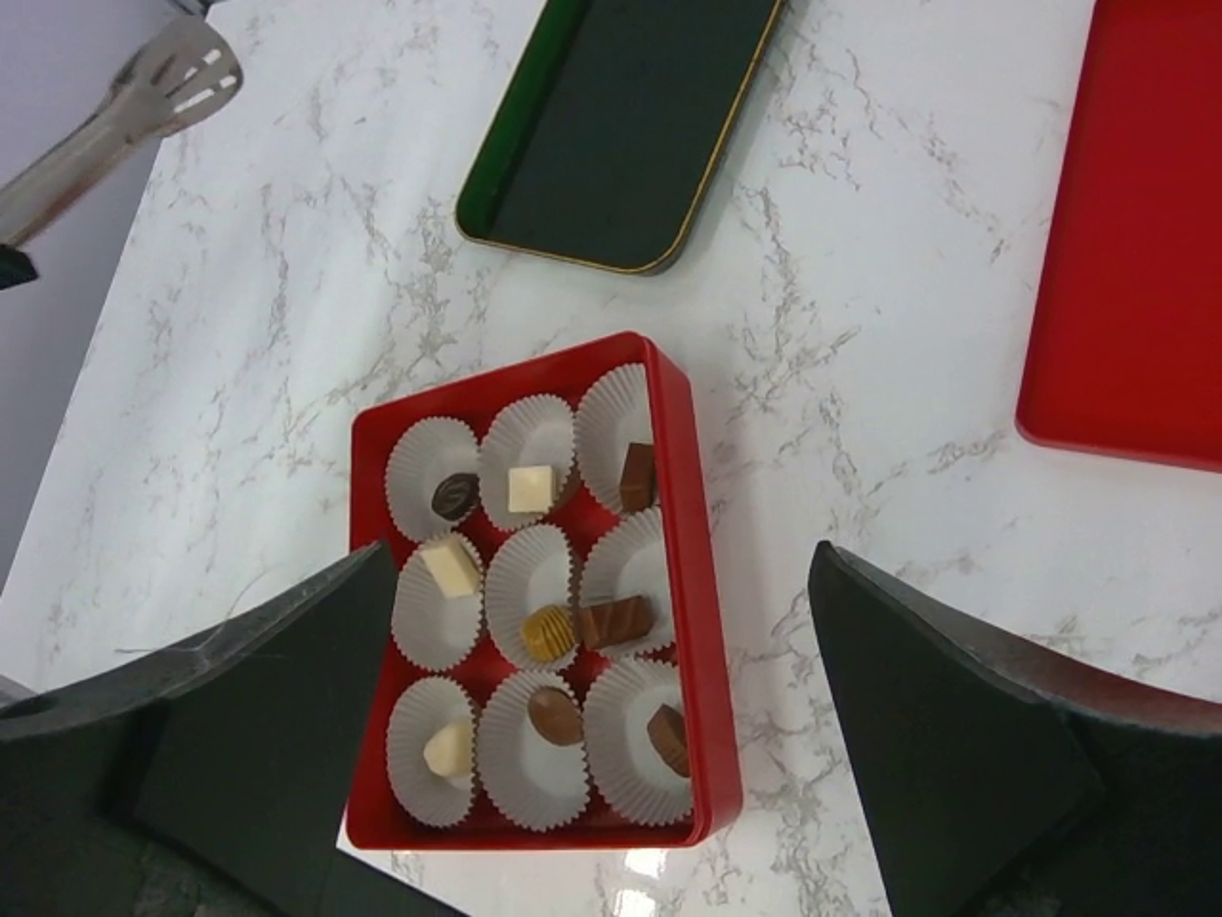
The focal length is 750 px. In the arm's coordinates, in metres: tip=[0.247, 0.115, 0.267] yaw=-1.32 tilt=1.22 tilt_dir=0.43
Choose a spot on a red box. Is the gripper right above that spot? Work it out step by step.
Red box: pixel (379, 826)
Going straight down, the gripper lands at: (827, 643)
Gap right in the image ≈ -0.238 m
Gap up in the image ≈ -0.092 m
Image right, in the arm's axes = (cos(yaw), sin(yaw)) = (cos(-1.32), sin(-1.32)) = (0.248, -0.969)
Image up, in the arm's axes = (-sin(yaw), cos(yaw)) = (0.969, 0.248)
Move = gap right × image right + gap up × image up = -0.238 × (0.248, -0.969) + (-0.092) × (0.969, 0.248) = (-0.148, 0.208) m
Target = tip + move = (0.247, 0.115) + (-0.148, 0.208) = (0.099, 0.323) m
Length of the move = √((-0.148)² + 0.208²) = 0.255 m
Lined up (within 0.02 m)? 0.255 ≥ 0.02, so no
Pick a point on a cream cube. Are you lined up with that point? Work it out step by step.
Cream cube: pixel (451, 568)
Going straight down, the gripper lands at: (827, 643)
Gap right in the image ≈ -0.210 m
Gap up in the image ≈ 0.049 m
Image right, in the arm's axes = (cos(yaw), sin(yaw)) = (cos(-1.32), sin(-1.32)) = (0.248, -0.969)
Image up, in the arm's axes = (-sin(yaw), cos(yaw)) = (0.969, 0.248)
Move = gap right × image right + gap up × image up = -0.210 × (0.248, -0.969) + 0.049 × (0.969, 0.248) = (-0.005, 0.216) m
Target = tip + move = (0.247, 0.115) + (-0.005, 0.216) = (0.242, 0.331) m
Length of the move = √((-0.005)² + 0.216²) = 0.216 m
Lined up (within 0.02 m)? 0.216 ≥ 0.02, so no
